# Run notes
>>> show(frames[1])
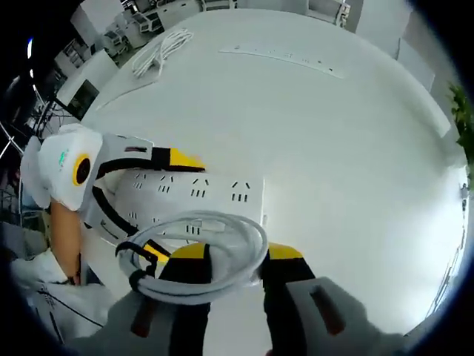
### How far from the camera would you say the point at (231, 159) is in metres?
0.206 m

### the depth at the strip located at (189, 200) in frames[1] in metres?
0.167 m

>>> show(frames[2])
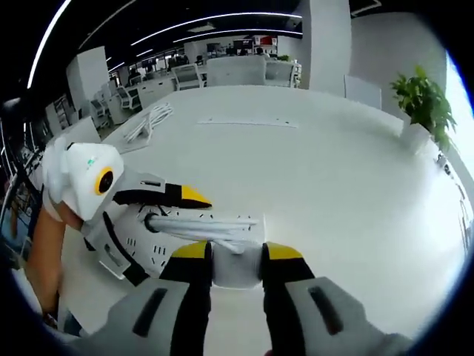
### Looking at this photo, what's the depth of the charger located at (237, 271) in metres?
0.094 m

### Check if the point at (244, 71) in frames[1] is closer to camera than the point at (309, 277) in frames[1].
no

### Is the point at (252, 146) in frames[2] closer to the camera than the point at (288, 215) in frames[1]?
no

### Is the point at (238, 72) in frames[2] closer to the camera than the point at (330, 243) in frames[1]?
no

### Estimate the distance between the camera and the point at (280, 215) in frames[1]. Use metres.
0.179 m

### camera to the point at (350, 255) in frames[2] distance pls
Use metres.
0.149 m

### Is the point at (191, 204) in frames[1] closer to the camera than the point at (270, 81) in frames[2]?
yes

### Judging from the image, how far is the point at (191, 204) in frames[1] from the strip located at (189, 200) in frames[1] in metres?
0.006 m

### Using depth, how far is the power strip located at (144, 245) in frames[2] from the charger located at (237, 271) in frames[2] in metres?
0.131 m

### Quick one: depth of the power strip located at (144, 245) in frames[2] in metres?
0.155 m

